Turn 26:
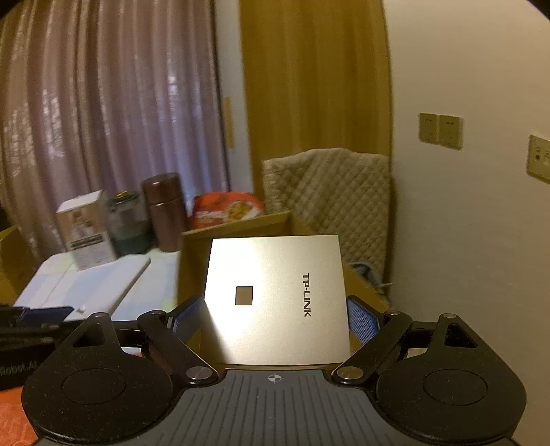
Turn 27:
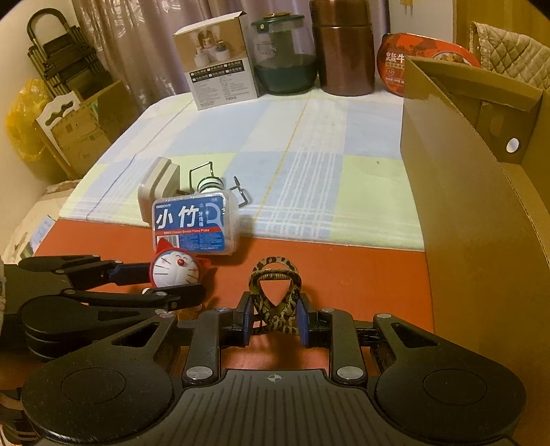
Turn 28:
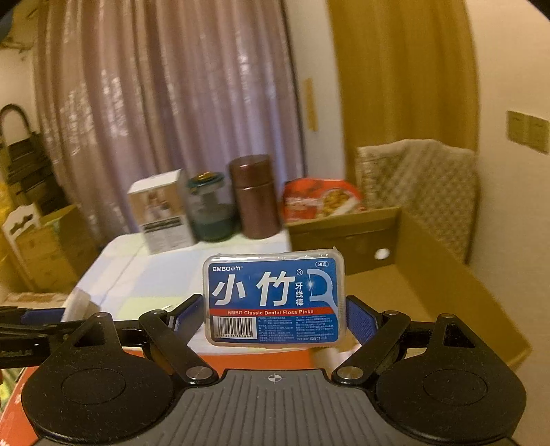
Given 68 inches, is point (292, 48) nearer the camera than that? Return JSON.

{"estimate": true}

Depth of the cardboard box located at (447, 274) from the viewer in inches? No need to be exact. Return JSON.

{"estimate_in": 12}

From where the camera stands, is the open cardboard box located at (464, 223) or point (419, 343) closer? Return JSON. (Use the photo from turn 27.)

{"estimate": "point (419, 343)"}

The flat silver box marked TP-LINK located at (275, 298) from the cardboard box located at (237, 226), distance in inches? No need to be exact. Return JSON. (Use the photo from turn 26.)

{"estimate_in": 13}

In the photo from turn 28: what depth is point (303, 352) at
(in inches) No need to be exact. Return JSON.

{"estimate_in": 14}

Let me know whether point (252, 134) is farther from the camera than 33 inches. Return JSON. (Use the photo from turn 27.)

{"estimate": false}

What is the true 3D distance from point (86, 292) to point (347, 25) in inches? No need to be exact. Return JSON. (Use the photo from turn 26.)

{"estimate_in": 42}

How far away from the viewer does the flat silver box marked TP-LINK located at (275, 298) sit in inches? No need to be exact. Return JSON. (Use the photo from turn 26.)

{"estimate_in": 5}

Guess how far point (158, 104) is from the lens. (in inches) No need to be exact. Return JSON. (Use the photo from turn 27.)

{"estimate_in": 23}

